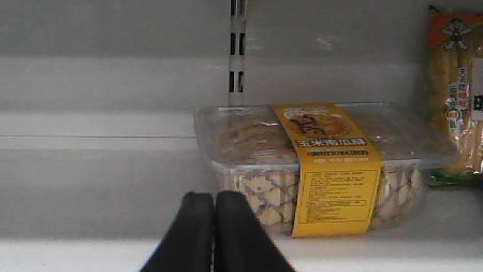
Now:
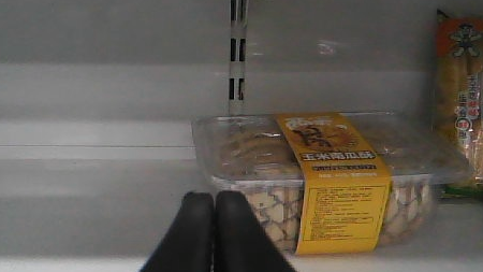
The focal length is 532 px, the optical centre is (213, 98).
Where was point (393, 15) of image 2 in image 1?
[387, 10]
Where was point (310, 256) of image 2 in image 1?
[306, 238]
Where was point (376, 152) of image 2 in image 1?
[368, 139]
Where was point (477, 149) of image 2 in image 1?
[467, 139]
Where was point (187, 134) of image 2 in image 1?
[188, 124]
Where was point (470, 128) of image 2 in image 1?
[460, 118]
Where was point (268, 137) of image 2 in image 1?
[266, 125]
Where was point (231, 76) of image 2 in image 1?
[231, 70]
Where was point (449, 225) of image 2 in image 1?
[439, 210]
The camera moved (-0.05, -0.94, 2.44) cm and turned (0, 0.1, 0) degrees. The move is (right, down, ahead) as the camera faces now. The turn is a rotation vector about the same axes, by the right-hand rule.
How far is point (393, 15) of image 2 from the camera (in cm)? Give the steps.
In image 1: (387, 10)
Lens distortion: small
Corrected for the turn = (387, 10) rotated by (0, -0.1, 0) degrees = (386, 10)
Parallax in x = 386 − 393 = -7 px, too small to triangulate
Estimated depth ≈ 61.1 cm
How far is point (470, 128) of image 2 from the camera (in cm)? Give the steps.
In image 1: (460, 118)
Lens distortion: small
Corrected for the turn = (460, 118) rotated by (0, -0.1, 0) degrees = (459, 118)
Parallax in x = 459 − 470 = -11 px
Pixels from centre = 459 − 213 = 246 px
Depth = (focal length × move right − pixels from centre × move ahead) / parallax = (532 × (-0.05) − 246 × 2.44) / (-11) = (-26.6 − 600.24) / (-11) = -626.84 / (-11) = 57.0 cm
